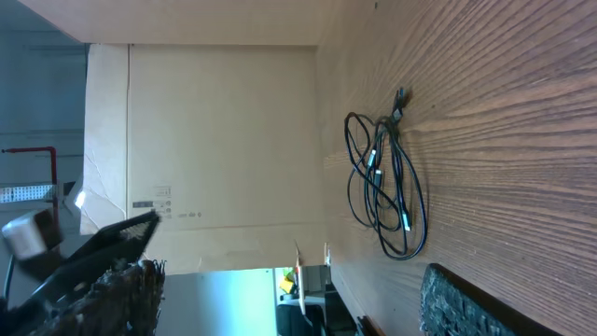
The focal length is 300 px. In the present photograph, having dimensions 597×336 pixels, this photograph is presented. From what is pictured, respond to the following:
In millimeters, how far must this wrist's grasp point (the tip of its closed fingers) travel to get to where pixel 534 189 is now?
204

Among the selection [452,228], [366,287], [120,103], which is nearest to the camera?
[452,228]

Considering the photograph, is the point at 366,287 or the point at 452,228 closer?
the point at 452,228

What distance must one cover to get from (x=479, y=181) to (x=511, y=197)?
0.119ft

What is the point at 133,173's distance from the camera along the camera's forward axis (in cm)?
101.2

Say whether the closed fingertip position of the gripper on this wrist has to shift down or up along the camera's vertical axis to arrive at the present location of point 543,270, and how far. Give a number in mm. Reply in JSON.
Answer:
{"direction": "down", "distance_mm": 37}

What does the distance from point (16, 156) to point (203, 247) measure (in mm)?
2989

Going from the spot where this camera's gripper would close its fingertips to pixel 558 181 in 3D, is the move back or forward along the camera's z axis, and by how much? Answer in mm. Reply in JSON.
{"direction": "forward", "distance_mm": 98}

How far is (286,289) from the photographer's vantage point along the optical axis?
3779 mm

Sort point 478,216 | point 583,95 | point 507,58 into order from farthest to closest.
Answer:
1. point 478,216
2. point 507,58
3. point 583,95

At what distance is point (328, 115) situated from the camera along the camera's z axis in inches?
35.40

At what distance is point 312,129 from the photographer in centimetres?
107.2

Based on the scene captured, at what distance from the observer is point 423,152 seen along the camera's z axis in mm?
359

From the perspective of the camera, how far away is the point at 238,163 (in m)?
1.044

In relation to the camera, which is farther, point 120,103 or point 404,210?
point 120,103

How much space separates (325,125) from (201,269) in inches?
24.95

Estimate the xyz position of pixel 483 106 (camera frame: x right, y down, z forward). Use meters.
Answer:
(0.159, -0.050, 0.255)

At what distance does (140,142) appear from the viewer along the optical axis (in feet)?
3.341

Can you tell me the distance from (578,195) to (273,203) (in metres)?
0.910

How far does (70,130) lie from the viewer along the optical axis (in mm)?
2938

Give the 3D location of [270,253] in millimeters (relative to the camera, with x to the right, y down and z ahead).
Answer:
(-90, 299, 1042)

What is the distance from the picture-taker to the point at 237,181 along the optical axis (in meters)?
1.041

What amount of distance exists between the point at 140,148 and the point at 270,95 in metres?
0.475

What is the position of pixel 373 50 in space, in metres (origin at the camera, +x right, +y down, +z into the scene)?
(0.129, -0.192, 0.504)

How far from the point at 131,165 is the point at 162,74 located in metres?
0.328

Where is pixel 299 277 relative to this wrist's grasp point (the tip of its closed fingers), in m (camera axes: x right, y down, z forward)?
(0.047, 1.330, 3.623)

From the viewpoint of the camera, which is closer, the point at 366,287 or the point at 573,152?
the point at 573,152
